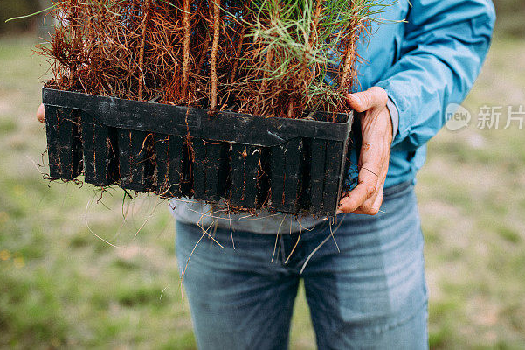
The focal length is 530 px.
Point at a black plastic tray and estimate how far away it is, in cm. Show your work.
Location: (199, 153)
Edges: (47, 132), (343, 171)
Apparent size = sqrt((343 - 47)^2 + (171 - 132)^2) = 299 px
True size: about 35.0 cm
Distance from the camera = focal length * true size / apparent size = 530 * 35.0 / 299 = 62.0 cm
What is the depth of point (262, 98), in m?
0.598
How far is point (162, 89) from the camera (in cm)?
63.0
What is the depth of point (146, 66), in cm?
63.6
